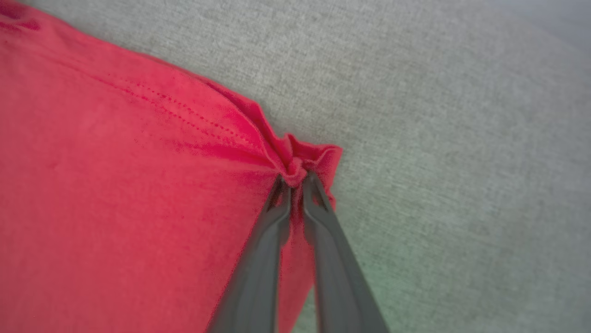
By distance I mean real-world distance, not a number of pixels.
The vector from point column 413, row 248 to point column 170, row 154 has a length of 11.6 centimetres.
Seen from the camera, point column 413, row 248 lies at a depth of 10.0 centimetres.
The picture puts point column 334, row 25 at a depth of 9.7 centimetres.
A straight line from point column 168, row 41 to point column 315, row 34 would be 6.3 centimetres long.
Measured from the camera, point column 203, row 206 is 9.9 centimetres away.
